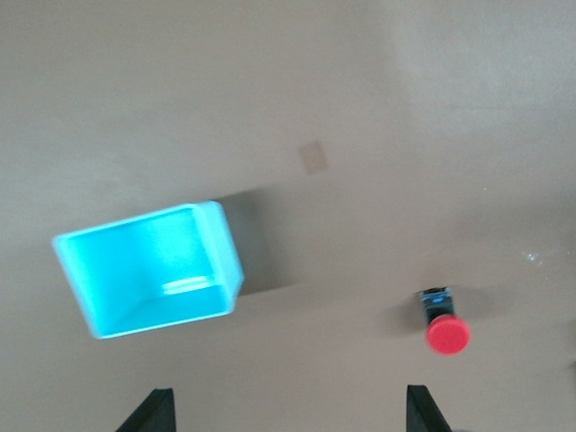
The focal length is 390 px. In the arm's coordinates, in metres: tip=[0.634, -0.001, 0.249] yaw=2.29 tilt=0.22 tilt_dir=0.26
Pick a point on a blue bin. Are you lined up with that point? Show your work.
Blue bin: pixel (151, 270)
Spot straight below the gripper: (331, 237)
Gap right in the picture ~ -0.204 m
Gap up in the picture ~ -0.039 m
Picture right, in the arm's axes = (cos(yaw), sin(yaw)) = (cos(2.29), sin(2.29)) = (-0.659, 0.752)
Picture up, in the arm's axes = (-sin(yaw), cos(yaw)) = (-0.752, -0.659)
Move = gap right * picture right + gap up * picture up = -0.204 * (-0.659, 0.752) + (-0.039) * (-0.752, -0.659) = (0.164, -0.128) m
New position = tip + move = (0.634, -0.001) + (0.164, -0.128) = (0.798, -0.129) m
Length of the move = sqrt(0.164**2 + (-0.128)**2) = 0.208 m
Lined up (within 0.02 m)? 0.208 >= 0.02, so no
